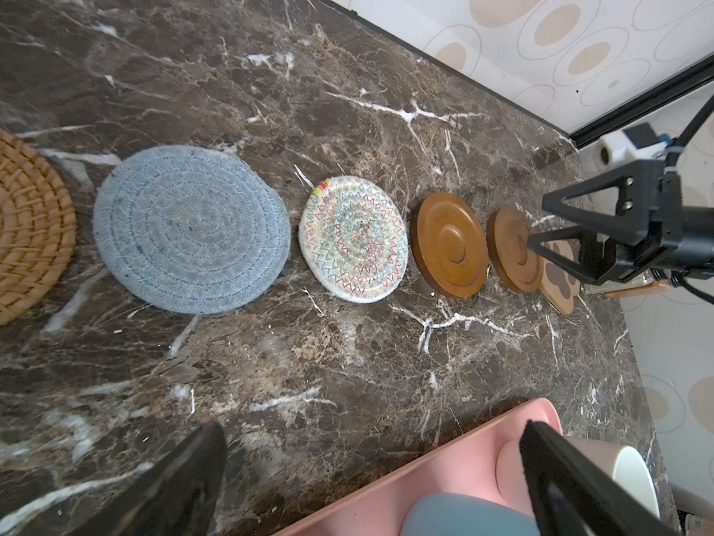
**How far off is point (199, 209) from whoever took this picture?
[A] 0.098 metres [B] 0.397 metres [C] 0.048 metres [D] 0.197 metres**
D

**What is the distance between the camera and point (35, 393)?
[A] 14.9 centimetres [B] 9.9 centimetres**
A

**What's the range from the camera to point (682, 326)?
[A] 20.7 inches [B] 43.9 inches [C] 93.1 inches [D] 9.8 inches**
A

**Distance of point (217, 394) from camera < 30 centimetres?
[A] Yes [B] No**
A

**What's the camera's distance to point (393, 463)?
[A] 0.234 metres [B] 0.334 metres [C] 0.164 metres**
A

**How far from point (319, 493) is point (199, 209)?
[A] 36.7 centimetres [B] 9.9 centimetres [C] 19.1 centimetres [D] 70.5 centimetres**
C

